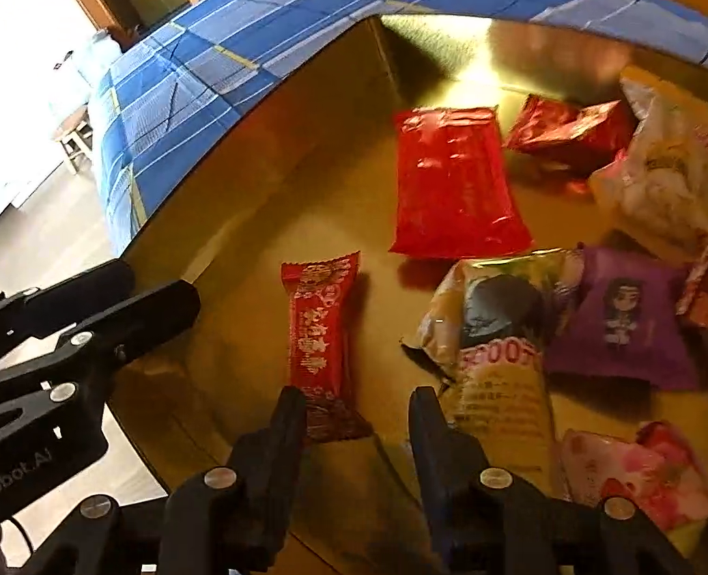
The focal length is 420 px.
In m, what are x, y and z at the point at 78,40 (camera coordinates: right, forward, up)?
(-1.580, 1.714, 1.411)

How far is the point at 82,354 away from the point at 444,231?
5.54 inches

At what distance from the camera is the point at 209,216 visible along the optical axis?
8.76 inches

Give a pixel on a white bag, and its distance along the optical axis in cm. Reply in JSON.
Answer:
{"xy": [672, 168], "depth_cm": 13.0}

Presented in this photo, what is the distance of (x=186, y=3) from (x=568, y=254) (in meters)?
4.068

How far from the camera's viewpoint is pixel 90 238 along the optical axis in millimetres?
1321

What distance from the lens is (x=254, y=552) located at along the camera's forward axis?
0.205ft

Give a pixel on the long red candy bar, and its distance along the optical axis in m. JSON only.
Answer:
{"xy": [320, 339], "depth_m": 0.162}

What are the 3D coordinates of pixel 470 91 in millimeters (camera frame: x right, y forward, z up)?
(75, 244, 127)

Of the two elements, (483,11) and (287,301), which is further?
(483,11)

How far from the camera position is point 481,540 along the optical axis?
0.064 m

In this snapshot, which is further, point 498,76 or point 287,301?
point 498,76

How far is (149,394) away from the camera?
0.192m

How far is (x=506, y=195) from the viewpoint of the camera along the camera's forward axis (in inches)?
6.70

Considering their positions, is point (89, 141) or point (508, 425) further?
point (89, 141)

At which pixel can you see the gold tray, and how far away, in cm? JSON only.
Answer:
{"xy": [255, 191], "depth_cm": 23.9}

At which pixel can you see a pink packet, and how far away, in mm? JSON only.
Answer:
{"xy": [640, 476], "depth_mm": 91}

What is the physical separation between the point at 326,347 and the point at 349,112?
0.178 metres

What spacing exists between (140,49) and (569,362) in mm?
814

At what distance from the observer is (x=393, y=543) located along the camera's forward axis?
13.4cm

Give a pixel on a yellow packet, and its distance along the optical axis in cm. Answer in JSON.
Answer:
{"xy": [503, 390], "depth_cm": 11.8}

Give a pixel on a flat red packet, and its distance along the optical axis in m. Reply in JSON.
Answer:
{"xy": [452, 182], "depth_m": 0.182}

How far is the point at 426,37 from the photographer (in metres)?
0.236
